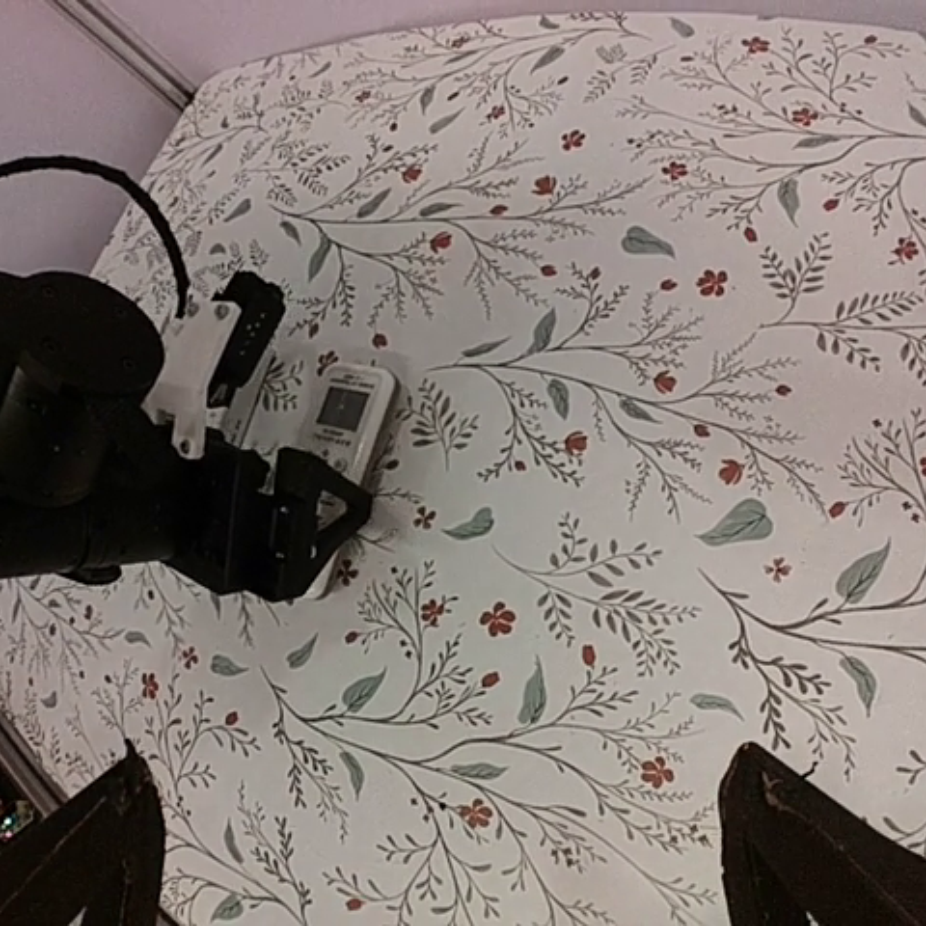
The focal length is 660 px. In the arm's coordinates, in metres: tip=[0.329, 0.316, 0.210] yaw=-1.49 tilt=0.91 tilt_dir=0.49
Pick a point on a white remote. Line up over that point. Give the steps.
White remote: at (344, 425)
Spot straight below the gripper: (652, 723)
Error right in the image ≈ -0.153 m
Error up in the image ≈ 0.171 m
Image right, in the arm's axes = (cos(yaw), sin(yaw)) = (cos(-1.49), sin(-1.49)) = (0.081, -0.997)
Image up, in the arm's axes = (-sin(yaw), cos(yaw)) = (0.997, 0.081)
Move = error right × image right + error up × image up = -0.153 × (0.081, -0.997) + 0.171 × (0.997, 0.081) = (0.158, 0.166) m
Goal = tip + move = (0.329, 0.316) + (0.158, 0.166) = (0.487, 0.482) m
Length of the move = √(0.158² + 0.166²) = 0.229 m
Lined up before moving (within 0.02 m)? 0.229 ≥ 0.02, so no
